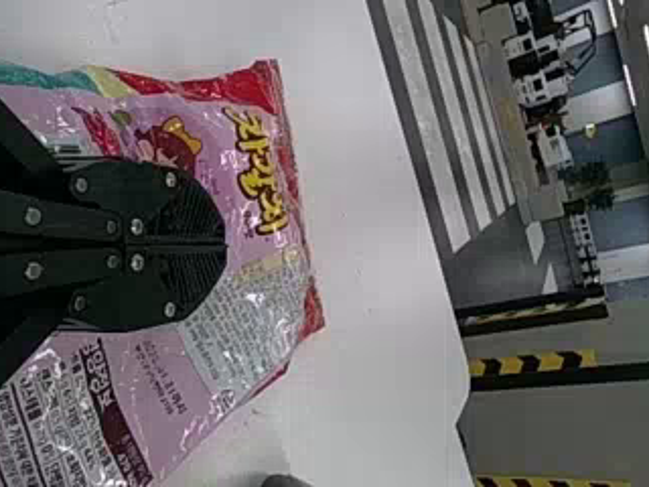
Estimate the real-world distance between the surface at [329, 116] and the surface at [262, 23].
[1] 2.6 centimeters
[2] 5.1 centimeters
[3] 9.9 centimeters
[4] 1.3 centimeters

3

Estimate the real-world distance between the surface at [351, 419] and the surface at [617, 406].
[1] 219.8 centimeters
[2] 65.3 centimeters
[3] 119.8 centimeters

1

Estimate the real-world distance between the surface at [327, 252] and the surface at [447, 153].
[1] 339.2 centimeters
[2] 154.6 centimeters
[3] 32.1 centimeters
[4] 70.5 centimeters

1

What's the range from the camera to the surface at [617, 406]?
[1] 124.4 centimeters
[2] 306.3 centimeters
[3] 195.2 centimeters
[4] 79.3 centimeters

3

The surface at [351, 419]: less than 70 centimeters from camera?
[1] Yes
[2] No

1

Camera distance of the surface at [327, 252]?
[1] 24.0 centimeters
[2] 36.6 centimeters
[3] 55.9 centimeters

2

